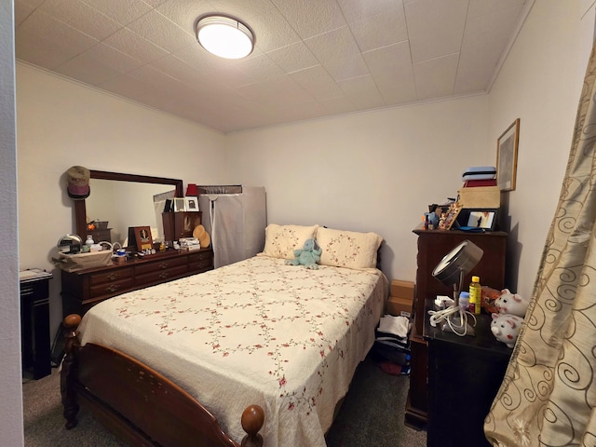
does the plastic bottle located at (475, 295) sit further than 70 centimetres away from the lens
yep
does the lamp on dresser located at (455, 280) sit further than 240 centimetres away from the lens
nope
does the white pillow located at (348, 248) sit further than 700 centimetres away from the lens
nope
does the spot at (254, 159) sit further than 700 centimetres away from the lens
nope
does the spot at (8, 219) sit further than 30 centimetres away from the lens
yep
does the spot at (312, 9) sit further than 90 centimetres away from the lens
yep
